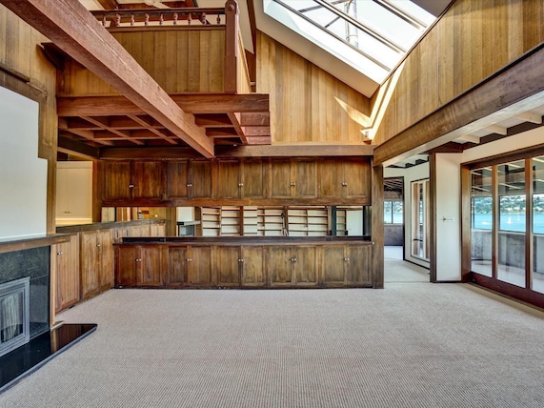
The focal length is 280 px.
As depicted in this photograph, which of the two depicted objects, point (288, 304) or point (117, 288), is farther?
point (117, 288)

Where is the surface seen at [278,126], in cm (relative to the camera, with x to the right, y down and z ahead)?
(13, -146, 527)

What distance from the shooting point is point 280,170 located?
5.01 meters

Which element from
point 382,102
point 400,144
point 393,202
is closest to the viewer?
point 400,144

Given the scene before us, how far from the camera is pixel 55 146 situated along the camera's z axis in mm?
3325

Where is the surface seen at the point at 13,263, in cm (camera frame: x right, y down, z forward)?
(-250, 58, 281)

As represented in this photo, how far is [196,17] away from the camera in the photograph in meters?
3.35

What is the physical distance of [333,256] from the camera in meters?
4.82

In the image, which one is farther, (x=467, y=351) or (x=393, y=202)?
(x=393, y=202)

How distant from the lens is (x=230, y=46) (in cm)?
293

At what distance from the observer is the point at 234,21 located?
2.91 meters

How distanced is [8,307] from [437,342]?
4199 mm

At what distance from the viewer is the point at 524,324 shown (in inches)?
125

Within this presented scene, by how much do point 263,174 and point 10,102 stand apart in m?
3.28

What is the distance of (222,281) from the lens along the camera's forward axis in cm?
487

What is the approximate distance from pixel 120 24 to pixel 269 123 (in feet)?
6.93

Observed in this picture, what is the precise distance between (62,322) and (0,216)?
57.7 inches

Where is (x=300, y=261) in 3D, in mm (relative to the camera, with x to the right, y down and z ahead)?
(502, 996, 4829)

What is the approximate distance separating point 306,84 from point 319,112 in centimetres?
61

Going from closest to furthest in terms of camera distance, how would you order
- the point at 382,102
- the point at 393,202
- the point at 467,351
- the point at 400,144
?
the point at 467,351, the point at 400,144, the point at 382,102, the point at 393,202

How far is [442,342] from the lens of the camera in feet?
9.13

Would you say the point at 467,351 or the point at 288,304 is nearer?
the point at 467,351

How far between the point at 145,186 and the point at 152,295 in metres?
1.92
